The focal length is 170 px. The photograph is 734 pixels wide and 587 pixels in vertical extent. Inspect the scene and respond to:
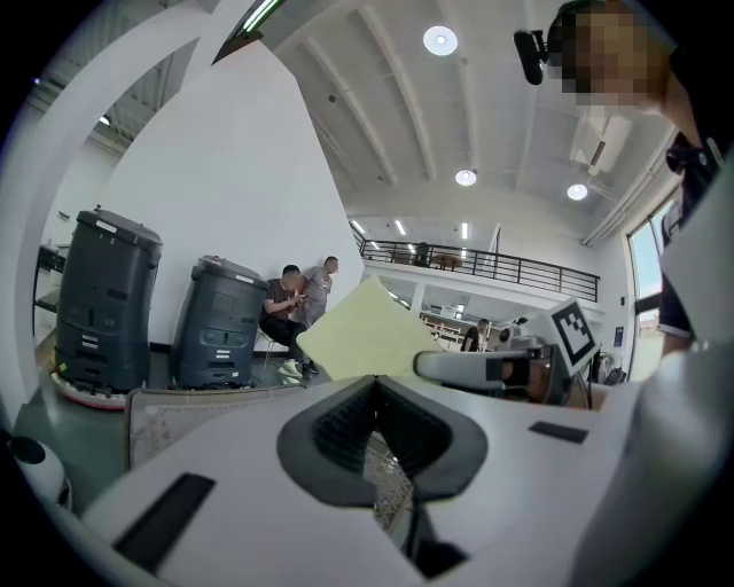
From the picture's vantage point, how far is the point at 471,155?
3891mm

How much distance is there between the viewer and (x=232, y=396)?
0.418m

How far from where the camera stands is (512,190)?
4.436 metres

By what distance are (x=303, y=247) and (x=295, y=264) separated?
277 mm

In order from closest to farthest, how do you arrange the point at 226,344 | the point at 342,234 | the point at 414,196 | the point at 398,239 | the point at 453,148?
the point at 226,344
the point at 342,234
the point at 453,148
the point at 414,196
the point at 398,239

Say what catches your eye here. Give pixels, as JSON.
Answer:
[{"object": "bread", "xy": [367, 334]}]

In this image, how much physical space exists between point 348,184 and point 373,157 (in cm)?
186.1

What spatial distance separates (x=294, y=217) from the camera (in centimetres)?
211.9

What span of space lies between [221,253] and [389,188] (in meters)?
6.643

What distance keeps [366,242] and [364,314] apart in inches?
264.57

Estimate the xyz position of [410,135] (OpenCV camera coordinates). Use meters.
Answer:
(1.289, -4.885, 4.222)

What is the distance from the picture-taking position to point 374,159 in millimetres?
5366

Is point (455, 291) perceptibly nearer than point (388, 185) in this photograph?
Yes

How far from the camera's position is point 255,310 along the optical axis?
1.208m

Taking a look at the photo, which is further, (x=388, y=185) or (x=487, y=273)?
(x=388, y=185)

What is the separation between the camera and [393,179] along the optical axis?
5.985 m

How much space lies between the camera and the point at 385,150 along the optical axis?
5.004m

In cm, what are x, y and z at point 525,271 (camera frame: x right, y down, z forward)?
(452.4, -61.6, 396.0)
